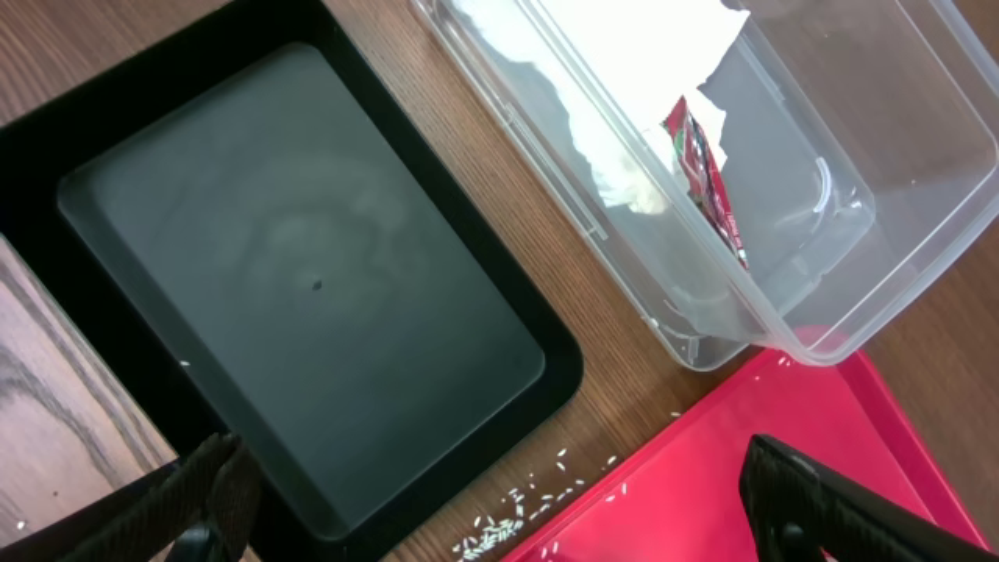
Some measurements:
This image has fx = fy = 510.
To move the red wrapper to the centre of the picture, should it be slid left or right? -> left
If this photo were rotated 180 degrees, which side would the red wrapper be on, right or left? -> left
